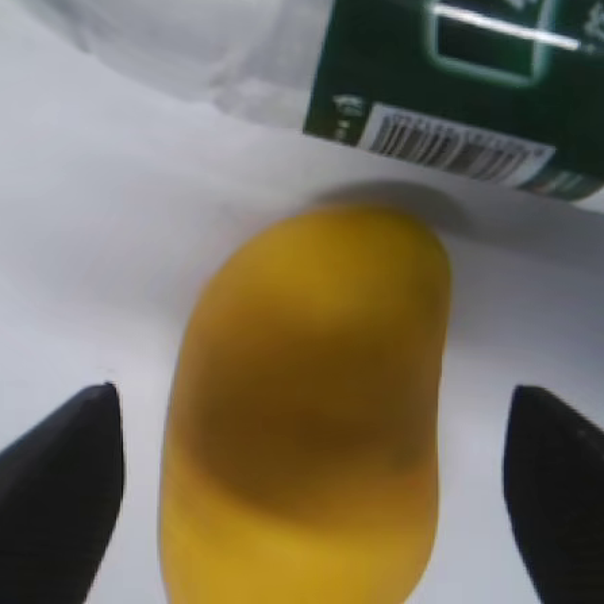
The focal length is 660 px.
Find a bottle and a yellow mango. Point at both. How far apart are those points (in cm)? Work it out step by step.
Bottle: at (553, 76), depth ≈ 10.3 cm
Yellow mango: at (300, 489), depth ≈ 13.2 cm
Difference across the image ≈ 8.3 cm
Depth difference = 13.2 - 10.3 = 2.9 cm
Total distance = √(difference across the image² + depth difference²) = √(8.3² + 2.9²) = 8.8 cm
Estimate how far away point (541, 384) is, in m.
0.18
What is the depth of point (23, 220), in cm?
17.4
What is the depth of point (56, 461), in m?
0.09
